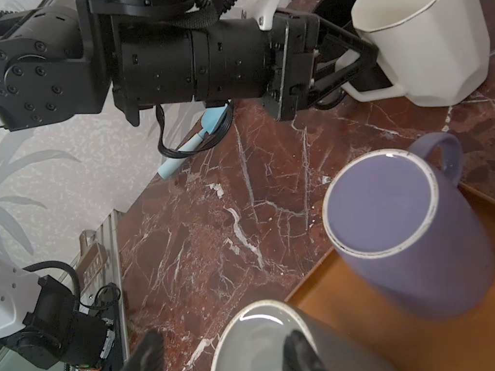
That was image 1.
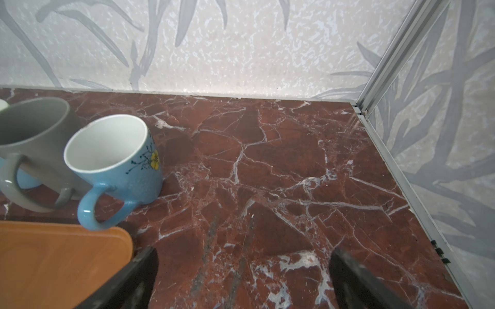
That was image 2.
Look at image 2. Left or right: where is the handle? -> Left
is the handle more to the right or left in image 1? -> Right
